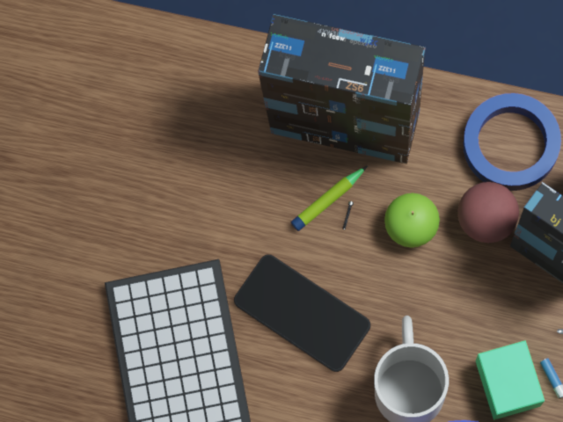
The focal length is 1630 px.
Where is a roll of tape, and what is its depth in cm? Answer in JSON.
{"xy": [522, 108], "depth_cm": 182.0}
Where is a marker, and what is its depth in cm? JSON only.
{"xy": [325, 200], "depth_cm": 181.5}
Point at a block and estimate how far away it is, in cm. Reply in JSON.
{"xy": [509, 380], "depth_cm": 171.9}
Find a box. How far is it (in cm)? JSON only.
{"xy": [341, 88], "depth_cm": 163.1}
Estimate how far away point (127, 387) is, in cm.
177.6
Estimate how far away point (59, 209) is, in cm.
184.4
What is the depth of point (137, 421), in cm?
176.7
